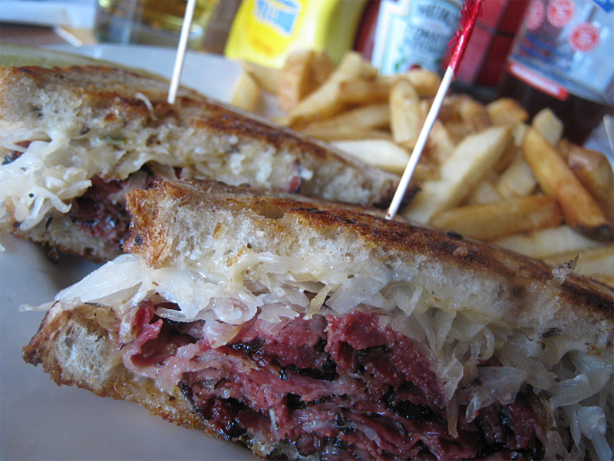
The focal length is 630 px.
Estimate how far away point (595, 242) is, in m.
0.299
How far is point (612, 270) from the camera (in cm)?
28.2
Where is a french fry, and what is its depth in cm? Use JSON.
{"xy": [501, 217], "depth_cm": 29.5}
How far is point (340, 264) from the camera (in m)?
0.204
